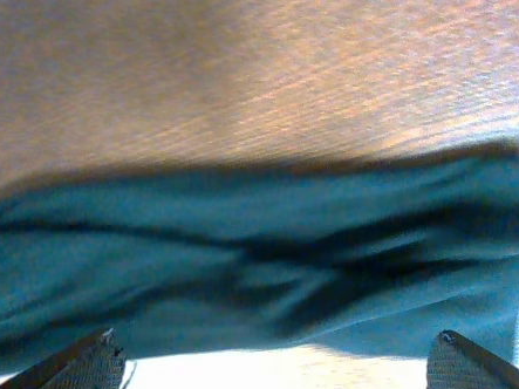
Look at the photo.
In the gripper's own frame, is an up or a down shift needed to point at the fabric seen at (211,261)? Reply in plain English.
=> To aim directly at the fabric seen at (211,261), the end effector must shift, in its own frame, down.
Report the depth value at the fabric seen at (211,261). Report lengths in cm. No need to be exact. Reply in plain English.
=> The camera's distance to the fabric seen at (211,261) comes out to 24 centimeters.
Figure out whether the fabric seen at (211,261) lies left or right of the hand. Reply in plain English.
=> The fabric seen at (211,261) is positioned to the gripper's left.
